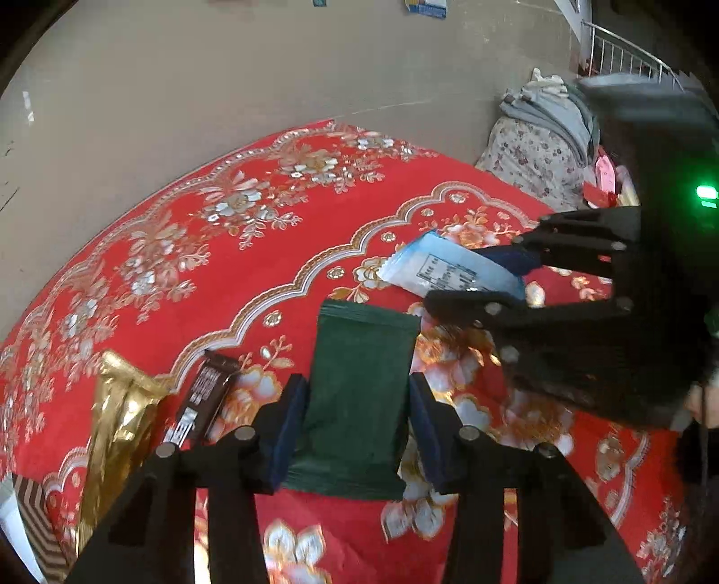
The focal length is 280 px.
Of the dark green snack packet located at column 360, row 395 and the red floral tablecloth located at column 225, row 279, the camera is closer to the dark green snack packet.
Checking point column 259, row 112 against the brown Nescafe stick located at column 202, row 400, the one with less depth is the brown Nescafe stick located at column 202, row 400.
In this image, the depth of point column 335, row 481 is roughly 10.0 centimetres.
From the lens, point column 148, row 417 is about 11.5 centimetres away.
